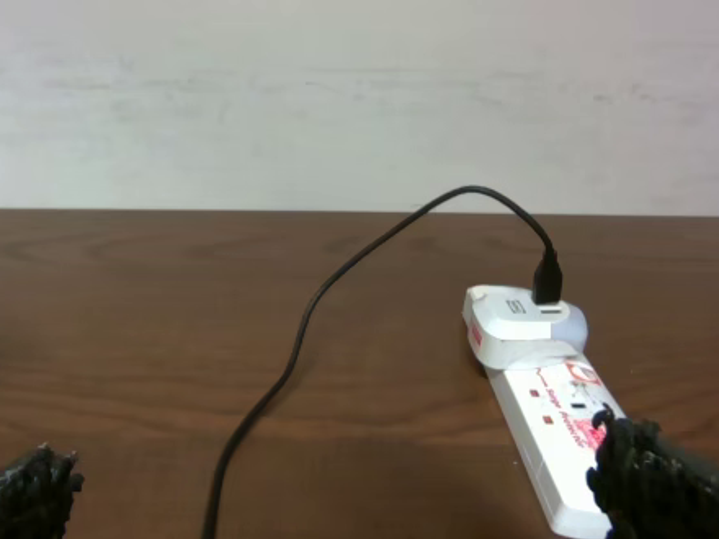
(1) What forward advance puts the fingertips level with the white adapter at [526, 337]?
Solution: 8.3 in.
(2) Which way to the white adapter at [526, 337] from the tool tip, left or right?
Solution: Right.
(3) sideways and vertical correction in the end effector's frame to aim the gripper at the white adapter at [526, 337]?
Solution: Right: 5.1 in, down: 3.5 in.
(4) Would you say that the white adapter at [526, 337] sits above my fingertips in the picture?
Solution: Yes.
